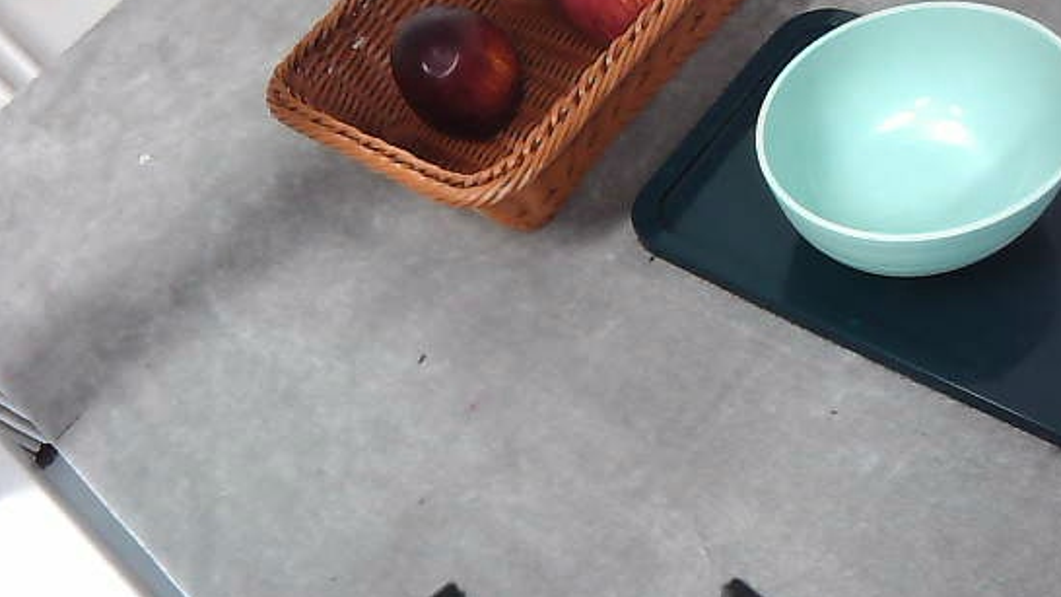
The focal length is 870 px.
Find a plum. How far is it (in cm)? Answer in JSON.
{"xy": [457, 69], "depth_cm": 44.5}
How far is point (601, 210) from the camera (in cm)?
44.2
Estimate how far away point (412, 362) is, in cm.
43.0
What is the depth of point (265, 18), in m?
0.626
